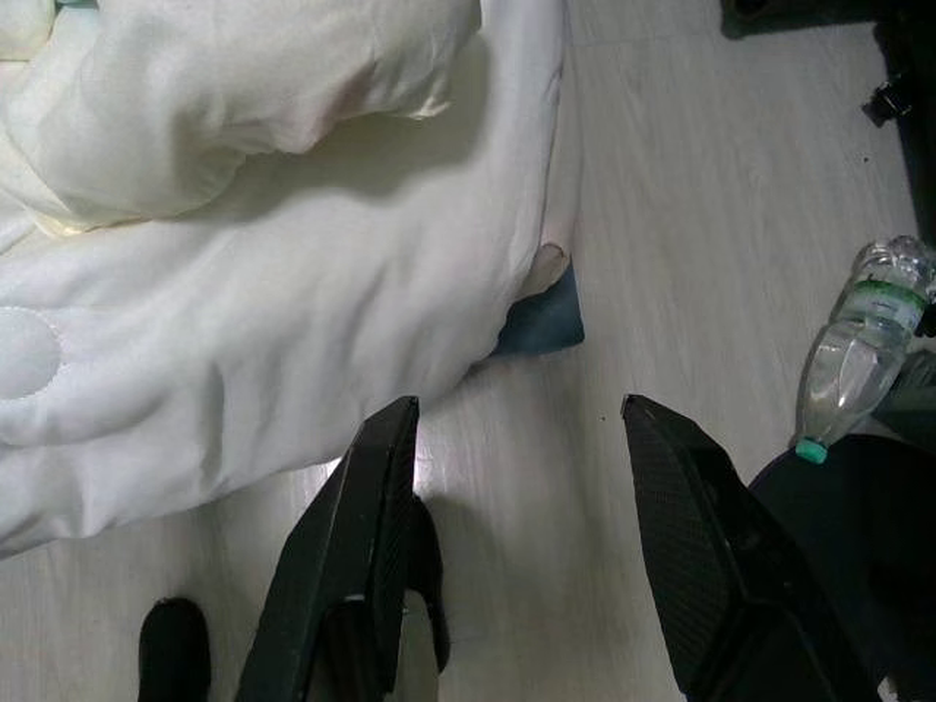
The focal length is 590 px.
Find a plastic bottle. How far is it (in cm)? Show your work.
Pixel: (859, 351)
Edges: (808, 460), (915, 238)
Size in pixels = √((915 - 808)² + (460 - 238)²) = 246 px
Actual size ≈ 24.9 cm
Depth = focal length × actual size / size in pixels = 590 × 24.9 / 246 = 59.7 cm
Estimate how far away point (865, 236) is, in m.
0.632
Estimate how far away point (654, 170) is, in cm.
63.4
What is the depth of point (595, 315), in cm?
61.6
